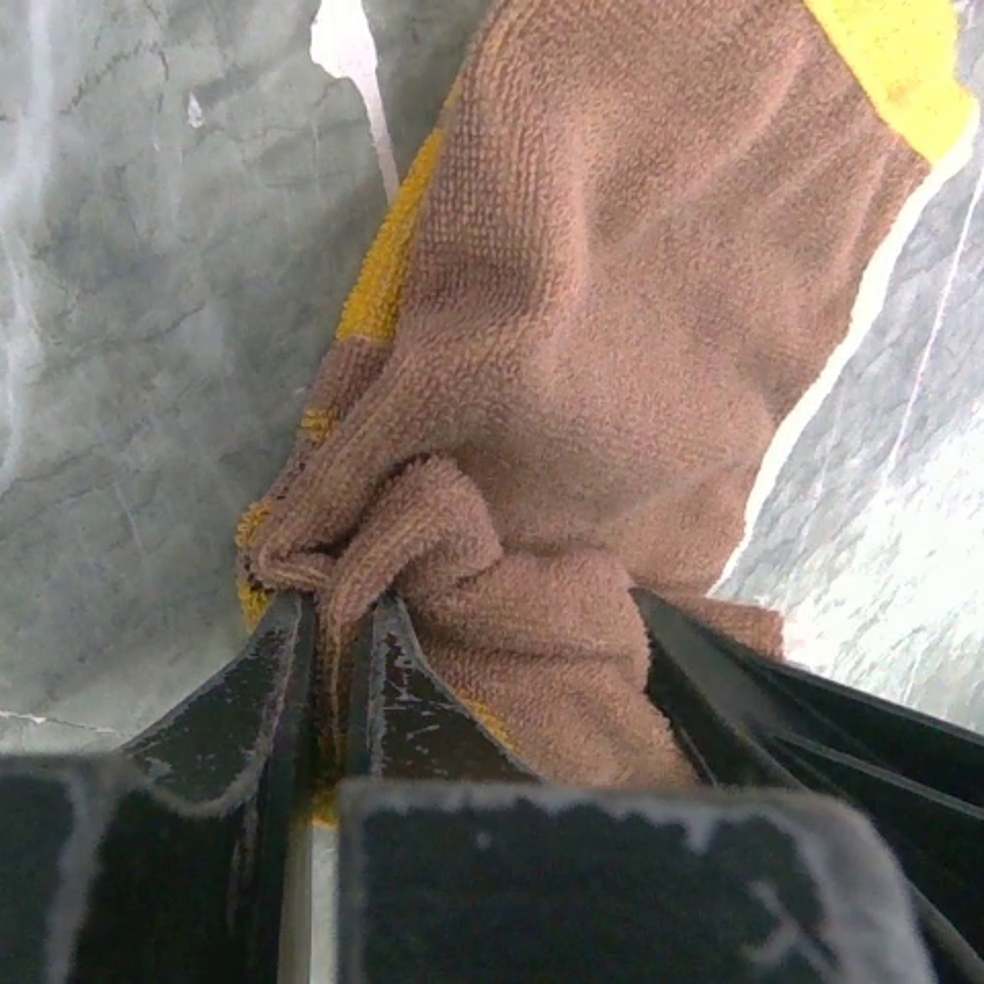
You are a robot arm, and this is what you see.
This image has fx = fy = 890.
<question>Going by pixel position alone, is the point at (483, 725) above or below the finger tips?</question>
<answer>Below.</answer>
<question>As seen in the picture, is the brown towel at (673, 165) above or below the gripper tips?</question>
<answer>Above.</answer>
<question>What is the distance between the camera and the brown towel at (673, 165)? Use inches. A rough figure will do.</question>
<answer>6 inches.</answer>
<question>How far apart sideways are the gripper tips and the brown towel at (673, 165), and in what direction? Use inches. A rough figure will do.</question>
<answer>Right by 2 inches.</answer>
